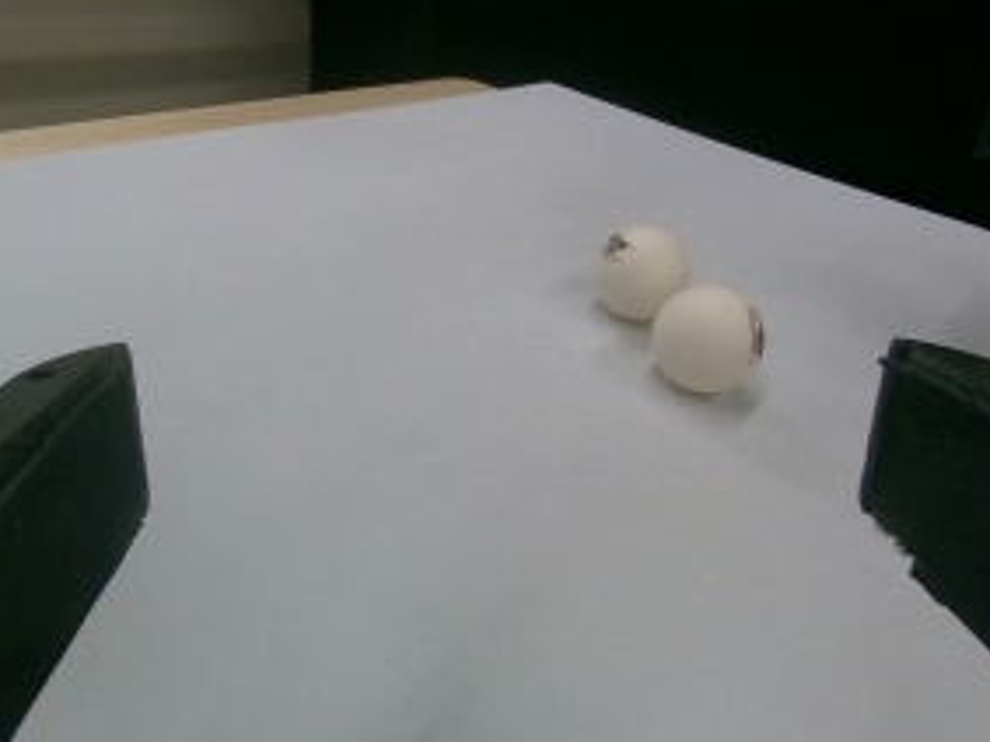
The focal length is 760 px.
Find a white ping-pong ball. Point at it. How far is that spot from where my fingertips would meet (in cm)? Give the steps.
Where the fingertips would meet: pixel (492, 372), depth ≈ 11.4 cm
White ping-pong ball: pixel (708, 323), depth ≈ 26.7 cm
Forward = object depth − fingertip depth = 26.7 − 11.4 = 15.3 cm
Right of the fingertips ≈ 8.9 cm
Down from the fingertips ≈ -0.7 cm
Distance = √(forward² + right² + down²) = √(15.3² + 8.9² + (-0.7)²) = 17.7 cm
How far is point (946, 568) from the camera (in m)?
0.074
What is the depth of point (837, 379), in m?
0.311
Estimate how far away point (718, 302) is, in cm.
27.1
